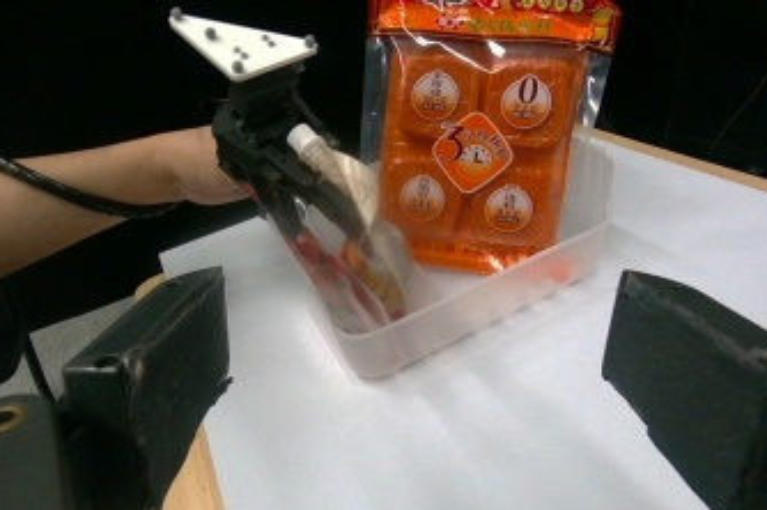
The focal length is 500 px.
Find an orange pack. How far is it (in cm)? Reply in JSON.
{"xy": [487, 67], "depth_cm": 37.2}
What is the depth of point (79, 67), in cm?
102.0
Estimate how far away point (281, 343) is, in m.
0.399
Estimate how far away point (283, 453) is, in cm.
31.4
